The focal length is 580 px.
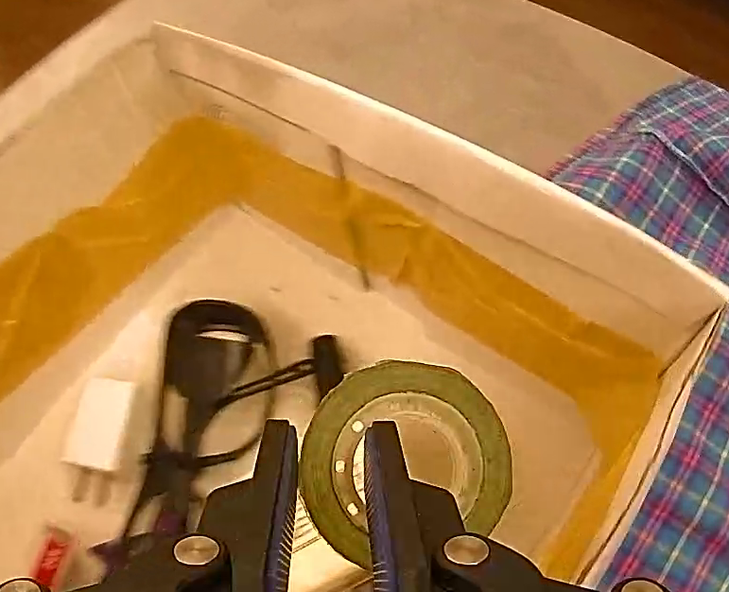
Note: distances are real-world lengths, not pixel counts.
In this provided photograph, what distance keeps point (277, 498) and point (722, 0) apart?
1520mm

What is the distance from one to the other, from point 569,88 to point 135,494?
0.325 meters

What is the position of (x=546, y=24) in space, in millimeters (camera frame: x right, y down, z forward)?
(129, -187, 360)

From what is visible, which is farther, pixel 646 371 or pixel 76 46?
pixel 76 46

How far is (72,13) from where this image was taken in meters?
1.369

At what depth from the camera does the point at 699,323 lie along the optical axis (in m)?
0.131

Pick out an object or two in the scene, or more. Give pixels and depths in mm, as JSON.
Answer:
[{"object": "green tape roll", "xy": [455, 436], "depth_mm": 126}]

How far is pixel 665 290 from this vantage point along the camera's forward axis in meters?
0.133

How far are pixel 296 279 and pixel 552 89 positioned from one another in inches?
7.72

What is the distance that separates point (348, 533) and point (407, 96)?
10.97 inches

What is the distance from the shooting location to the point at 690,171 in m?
0.265

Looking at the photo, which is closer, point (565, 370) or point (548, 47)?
point (565, 370)

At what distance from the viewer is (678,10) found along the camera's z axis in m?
1.069

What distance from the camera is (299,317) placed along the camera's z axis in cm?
26.6

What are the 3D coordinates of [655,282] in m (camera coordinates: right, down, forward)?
(0.073, -0.003, 0.134)

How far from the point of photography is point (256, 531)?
8.2 centimetres

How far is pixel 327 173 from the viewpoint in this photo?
20.3cm

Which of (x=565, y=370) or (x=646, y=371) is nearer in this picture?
(x=646, y=371)
